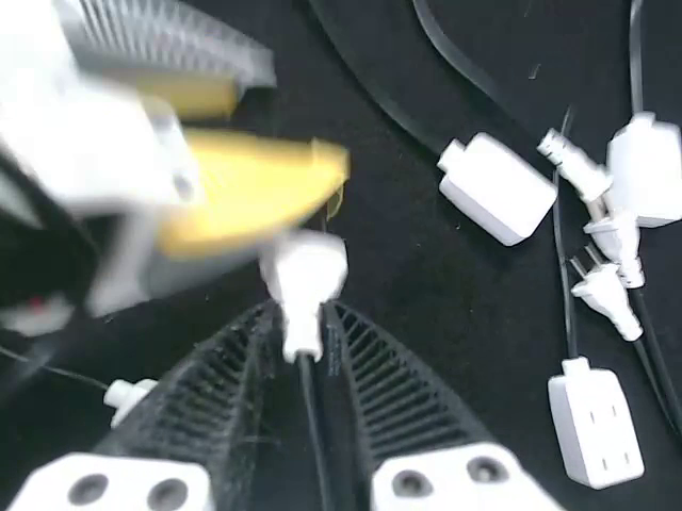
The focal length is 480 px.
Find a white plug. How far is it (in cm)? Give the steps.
Pixel: (491, 185)
Edges: (446, 149), (538, 222)
Size in pixels = √((538 − 446)² + (222 − 149)²) = 117 px
True size ≈ 5.6 cm
Distance from the camera = focal length × true size / size in pixels = 480 × 5.6 / 117 = 23.0 cm
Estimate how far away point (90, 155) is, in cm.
7.8
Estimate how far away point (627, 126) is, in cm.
26.2
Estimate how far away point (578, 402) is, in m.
0.227
